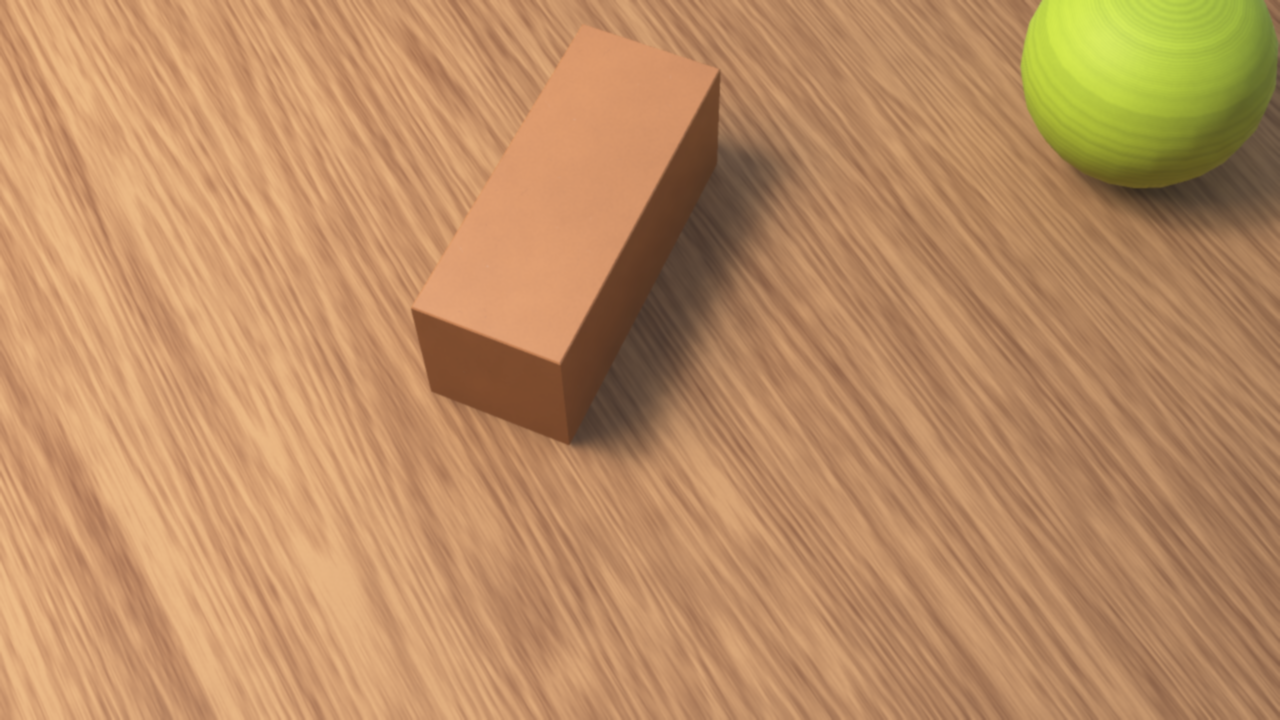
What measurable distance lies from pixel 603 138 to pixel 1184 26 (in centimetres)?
16.3

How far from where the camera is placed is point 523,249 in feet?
1.50

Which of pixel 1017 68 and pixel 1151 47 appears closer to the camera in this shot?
pixel 1151 47

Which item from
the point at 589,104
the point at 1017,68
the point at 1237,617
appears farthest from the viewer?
the point at 1017,68

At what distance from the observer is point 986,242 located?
0.51 meters

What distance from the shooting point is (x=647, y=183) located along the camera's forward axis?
46.9 centimetres

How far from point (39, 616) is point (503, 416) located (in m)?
0.14

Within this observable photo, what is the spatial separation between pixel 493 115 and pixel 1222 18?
0.22m

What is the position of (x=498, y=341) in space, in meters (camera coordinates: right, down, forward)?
(-0.037, -0.005, 0.444)

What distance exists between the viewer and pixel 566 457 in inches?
18.78

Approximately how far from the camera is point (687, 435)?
1.575ft

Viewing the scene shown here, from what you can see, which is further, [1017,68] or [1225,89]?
[1017,68]

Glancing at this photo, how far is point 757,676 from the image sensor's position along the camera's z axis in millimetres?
443

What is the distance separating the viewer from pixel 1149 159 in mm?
484

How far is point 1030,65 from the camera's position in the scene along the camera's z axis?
1.631ft

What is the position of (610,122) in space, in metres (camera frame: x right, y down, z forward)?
(-0.008, -0.067, 0.480)

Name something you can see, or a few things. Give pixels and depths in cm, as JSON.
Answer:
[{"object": "block", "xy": [570, 233], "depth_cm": 46.1}]

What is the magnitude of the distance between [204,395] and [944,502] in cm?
21.2
